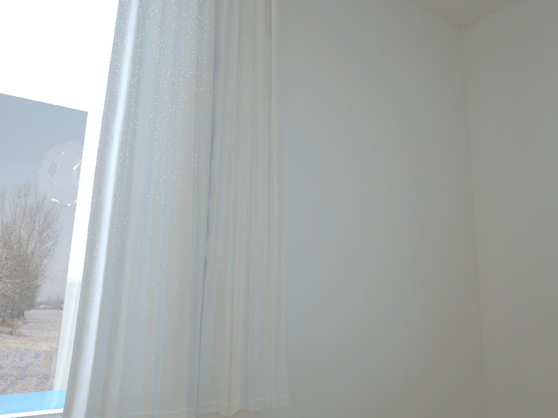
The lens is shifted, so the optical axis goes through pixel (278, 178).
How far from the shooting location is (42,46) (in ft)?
5.64

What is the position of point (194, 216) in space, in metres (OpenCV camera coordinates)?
(-0.30, 0.14, 1.71)

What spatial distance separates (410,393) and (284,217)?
108cm

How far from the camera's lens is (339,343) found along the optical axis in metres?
2.10

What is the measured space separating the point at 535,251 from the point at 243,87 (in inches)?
67.7

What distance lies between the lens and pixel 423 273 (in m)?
2.48

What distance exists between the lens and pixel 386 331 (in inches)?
89.1

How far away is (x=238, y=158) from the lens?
1.90 meters

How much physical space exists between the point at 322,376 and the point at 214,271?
695 millimetres

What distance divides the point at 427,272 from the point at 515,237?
1.75 feet

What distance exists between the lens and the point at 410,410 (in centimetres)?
226

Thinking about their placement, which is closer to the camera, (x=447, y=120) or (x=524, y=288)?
(x=524, y=288)

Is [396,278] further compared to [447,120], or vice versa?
[447,120]

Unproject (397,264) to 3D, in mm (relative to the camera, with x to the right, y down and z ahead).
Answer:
(585, 426, 2382)

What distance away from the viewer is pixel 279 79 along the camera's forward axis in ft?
6.84

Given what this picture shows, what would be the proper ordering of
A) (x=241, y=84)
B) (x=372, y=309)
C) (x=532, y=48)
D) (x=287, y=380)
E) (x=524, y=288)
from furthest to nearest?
(x=532, y=48), (x=524, y=288), (x=372, y=309), (x=241, y=84), (x=287, y=380)

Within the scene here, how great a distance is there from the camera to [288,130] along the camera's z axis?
2.15 metres

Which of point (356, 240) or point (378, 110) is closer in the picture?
point (356, 240)

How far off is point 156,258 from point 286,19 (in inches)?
50.6

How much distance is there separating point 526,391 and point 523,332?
0.93 feet

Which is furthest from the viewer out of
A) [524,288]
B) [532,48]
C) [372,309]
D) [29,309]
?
[532,48]

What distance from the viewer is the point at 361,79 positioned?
247 cm

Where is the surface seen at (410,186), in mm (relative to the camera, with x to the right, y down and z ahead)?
(692, 44, 2538)
